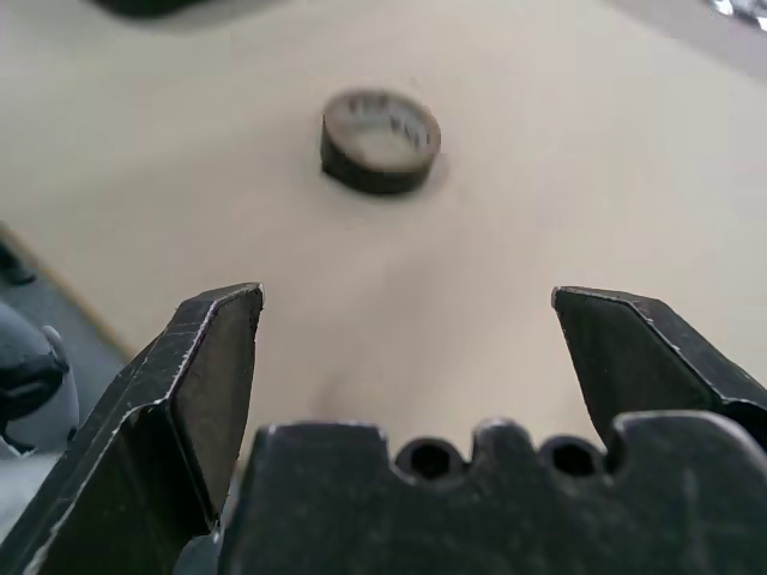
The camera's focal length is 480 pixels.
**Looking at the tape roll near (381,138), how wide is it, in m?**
0.051

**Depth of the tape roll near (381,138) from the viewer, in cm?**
20.0

